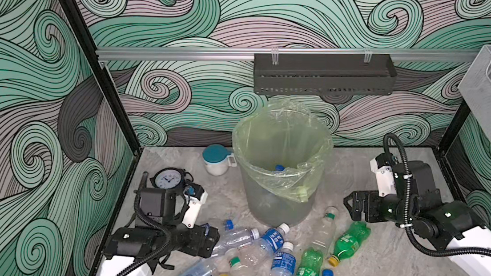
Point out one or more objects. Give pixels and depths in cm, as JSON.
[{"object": "green bottle yellow cap", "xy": [307, 274], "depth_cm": 85.1}, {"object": "Pocari Sweat bottle", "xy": [283, 266], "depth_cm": 87.3}, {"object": "teal lid white jar", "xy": [217, 158], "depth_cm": 110.3}]
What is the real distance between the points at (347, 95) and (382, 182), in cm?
50.9
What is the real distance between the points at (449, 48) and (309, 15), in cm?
43.8
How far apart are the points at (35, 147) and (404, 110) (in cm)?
111.9
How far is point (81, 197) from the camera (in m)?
0.945
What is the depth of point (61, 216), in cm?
85.5
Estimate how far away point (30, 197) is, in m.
0.749
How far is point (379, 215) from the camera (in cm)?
68.6
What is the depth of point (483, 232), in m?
0.506
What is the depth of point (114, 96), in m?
1.075
